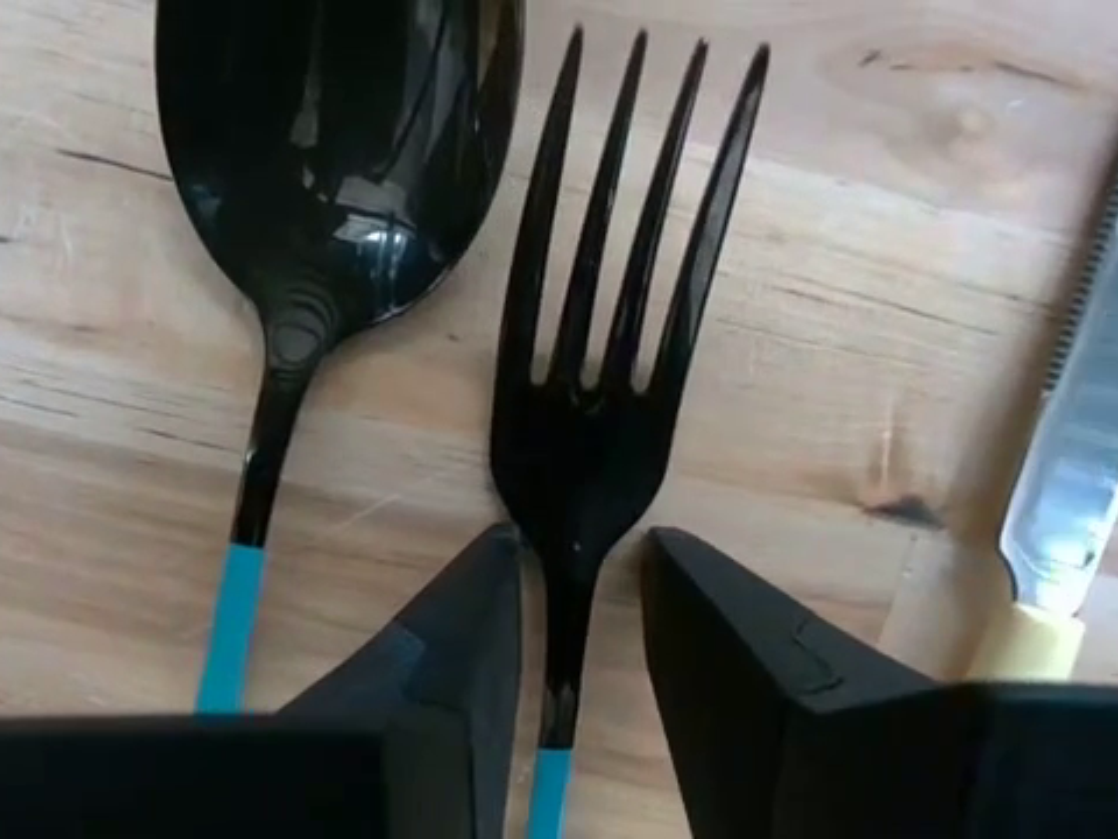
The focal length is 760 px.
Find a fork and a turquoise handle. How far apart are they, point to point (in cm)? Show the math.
Fork: pixel (581, 439), depth: about 10.3 cm
Turquoise handle: pixel (220, 695), depth: about 10.9 cm
Difference in the image plane: about 6.4 cm
Depth difference = 10.9 - 10.3 = 0.6 cm
Straight-line distance = sqrt(difference in the image plane^2 + depth difference^2) = sqrt(6.4^2 + 0.6^2) = 6.4 cm
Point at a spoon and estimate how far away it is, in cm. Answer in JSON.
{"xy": [338, 101], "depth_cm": 8.4}
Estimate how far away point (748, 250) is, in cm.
10.3
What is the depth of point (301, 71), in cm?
8.3
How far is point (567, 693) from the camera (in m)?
0.110
